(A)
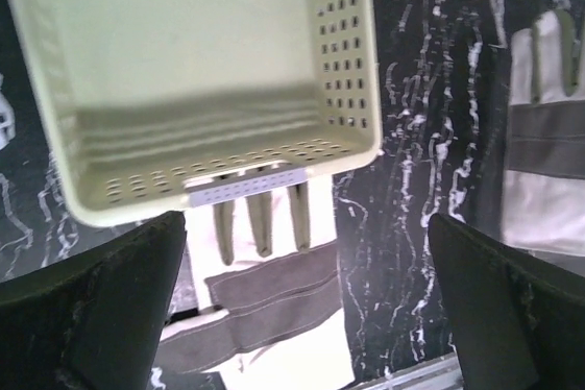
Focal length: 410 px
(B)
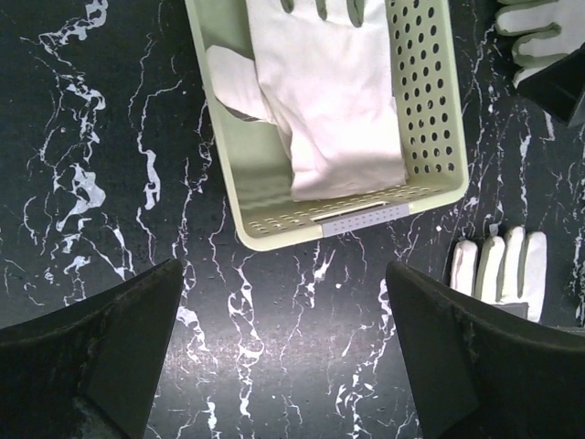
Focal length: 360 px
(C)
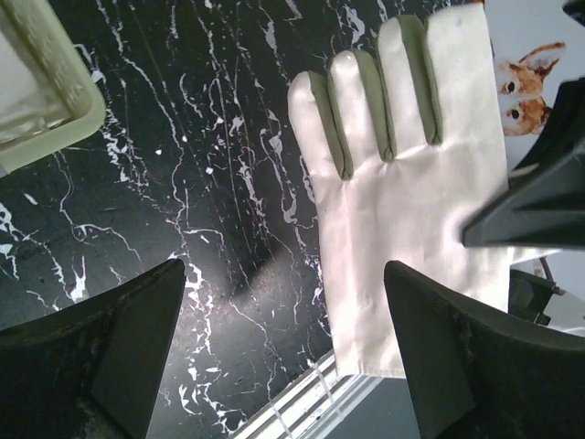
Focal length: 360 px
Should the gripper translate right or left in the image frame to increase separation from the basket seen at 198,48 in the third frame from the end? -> right
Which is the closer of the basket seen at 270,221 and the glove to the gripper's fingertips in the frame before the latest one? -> the basket
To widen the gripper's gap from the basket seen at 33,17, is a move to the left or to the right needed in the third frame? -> right
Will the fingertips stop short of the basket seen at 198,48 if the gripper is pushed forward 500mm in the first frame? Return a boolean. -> false
